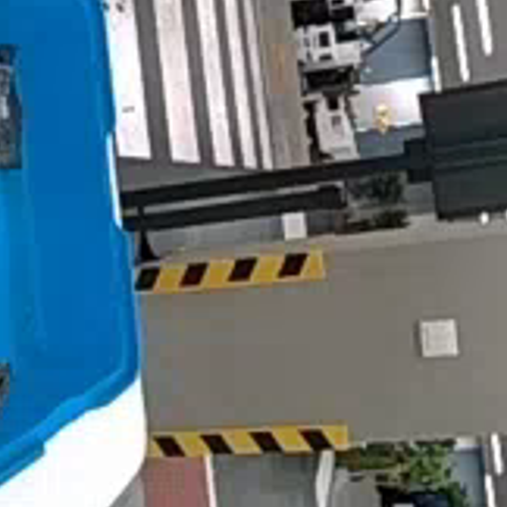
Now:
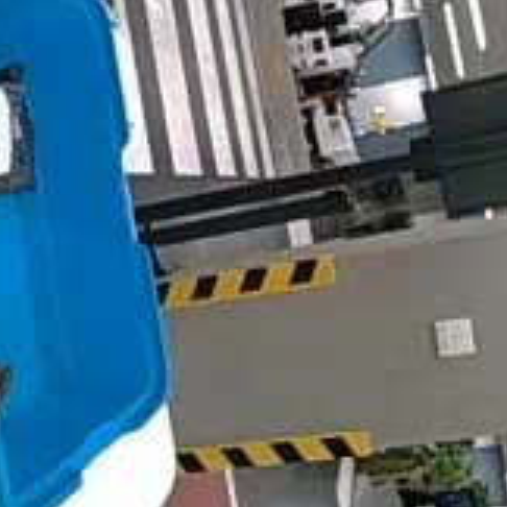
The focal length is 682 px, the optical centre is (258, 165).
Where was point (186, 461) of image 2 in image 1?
[165, 445]
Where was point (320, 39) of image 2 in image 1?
[327, 33]
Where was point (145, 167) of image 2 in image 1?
[142, 151]
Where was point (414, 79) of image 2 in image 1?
[418, 79]
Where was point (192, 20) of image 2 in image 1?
[199, 7]
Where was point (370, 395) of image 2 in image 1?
[352, 391]
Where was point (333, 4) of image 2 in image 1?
[341, 0]
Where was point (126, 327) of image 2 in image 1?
[101, 306]
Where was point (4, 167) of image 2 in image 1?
out of view
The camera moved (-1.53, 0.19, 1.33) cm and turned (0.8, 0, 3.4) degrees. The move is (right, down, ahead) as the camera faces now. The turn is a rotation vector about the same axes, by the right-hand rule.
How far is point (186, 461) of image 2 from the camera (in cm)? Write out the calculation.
Same point in image 1: (165, 445)
Lens distortion: small
Without the rotation = (165, 445) rotated by (-0.8, 0, -3.4) degrees = (182, 461)
Disparity in x = 182 - 186 = -4 px, too small to triangulate
Estimated depth ~ 256.9 cm
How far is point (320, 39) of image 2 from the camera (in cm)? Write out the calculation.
Same point in image 1: (327, 33)
Lens distortion: small
Without the rotation = (327, 33) rotated by (-0.8, 0, -3.4) degrees = (319, 39)
Disparity in x = 319 - 320 = -1 px, too small to triangulate
Estimated depth ~ 806.3 cm
